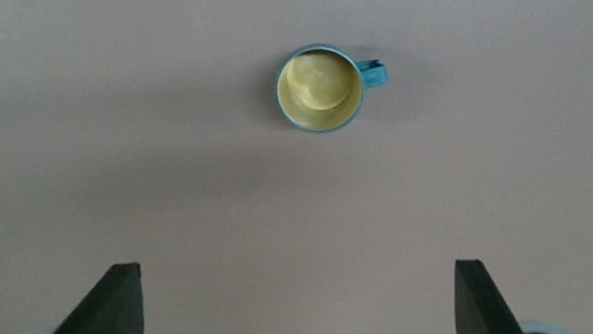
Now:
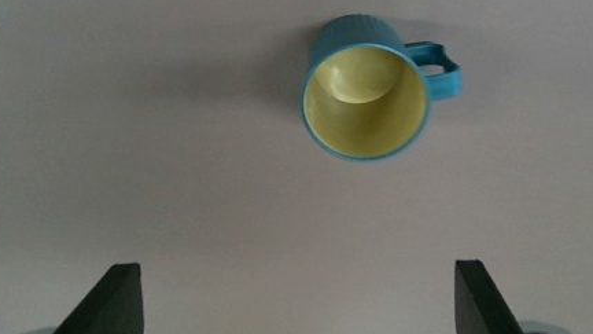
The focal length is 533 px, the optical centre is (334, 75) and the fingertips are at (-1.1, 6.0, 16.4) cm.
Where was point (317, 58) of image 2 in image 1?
[286, 64]
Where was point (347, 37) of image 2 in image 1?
[306, 48]
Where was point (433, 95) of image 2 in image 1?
[366, 84]
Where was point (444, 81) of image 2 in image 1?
[373, 73]
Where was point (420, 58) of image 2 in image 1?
[363, 69]
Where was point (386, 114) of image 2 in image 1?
[341, 110]
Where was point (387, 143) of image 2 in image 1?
[339, 122]
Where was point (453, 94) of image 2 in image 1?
[382, 82]
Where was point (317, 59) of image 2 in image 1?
[286, 64]
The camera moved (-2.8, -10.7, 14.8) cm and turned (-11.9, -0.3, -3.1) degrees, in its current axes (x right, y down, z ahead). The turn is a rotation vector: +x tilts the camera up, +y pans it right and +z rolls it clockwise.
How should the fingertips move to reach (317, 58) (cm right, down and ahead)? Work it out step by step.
Same point in image 1: (286, 64)
Lens distortion: small
Corrected for the turn = (286, 64) rotated by (11.9, 0.3, 3.1) degrees = (291, -51)
Shift in y = -51 - 58 = -109 px
Pixels from centre = -51 - 75 = -126 px
Depth = (focal length * move down - pixels from centre * move ahead) / shift = (533 * (-10.7) - (-126) * 14.8) / (-109) = (-5703.1 - (-1864.8)) / (-109) = -3838.3 / (-109) = 35.2 cm
Right of the camera = (x - centre x) * depth / focal length = (317 - 334) * 35.2 / 533 = -1.1 cm
Down from the camera = (y - centre y) * depth / focal length = (58 - 75) * 35.2 / 533 = -1.1 cm
From the fingertips = (right, down, depth) - fingertips = (-1.1, -1.1, 35.2) - (-1.1, 6.0, 16.4) = (0.0, -7.1, 18.8) cm
If I closed now, would that point be between the fingertips? no
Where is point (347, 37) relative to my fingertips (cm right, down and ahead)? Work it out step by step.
Same point in image 1: (306, 48)
Lens distortion: small
Corrected for the turn = (306, 48) rotated by (11.9, 0.3, 3.1) degrees = (313, -67)
Shift in y = -67 - 37 = -104 px
Pixels from centre = -67 - 75 = -142 px
Depth = (focal length * move down - pixels from centre * move ahead) / shift = (533 * (-10.7) - (-142) * 14.8) / (-104) = (-5703.1 - (-2101.6)) / (-104) = -3601.5 / (-104) = 34.6 cm
Right of the camera = (x - centre x) * depth / focal length = (347 - 334) * 34.6 / 533 = 0.8 cm
Down from the camera = (y - centre y) * depth / focal length = (37 - 75) * 34.6 / 533 = -2.5 cm
From the fingertips = (right, down, depth) - fingertips = (0.8, -2.5, 34.6) - (-1.1, 6.0, 16.4) = (1.9, -8.5, 18.2) cm
If I closed now, would that point be between the fingertips? no
